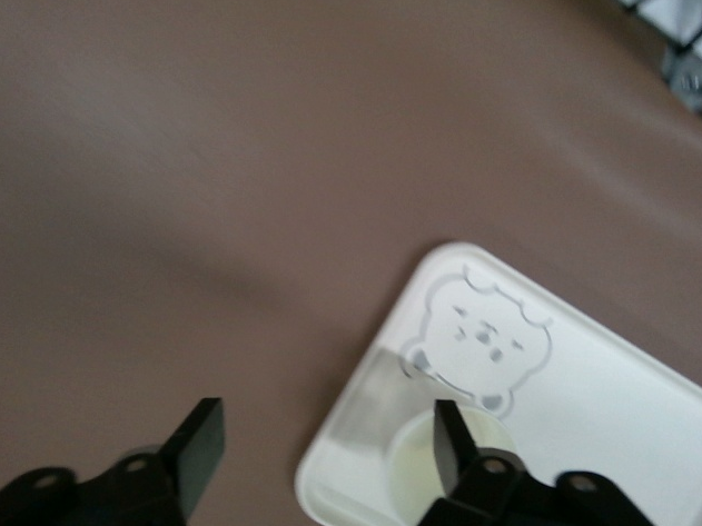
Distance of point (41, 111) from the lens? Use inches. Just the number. 10.9
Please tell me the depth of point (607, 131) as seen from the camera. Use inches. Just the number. 12.1
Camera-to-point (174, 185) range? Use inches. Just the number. 11.3
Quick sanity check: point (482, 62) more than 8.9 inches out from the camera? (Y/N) Y
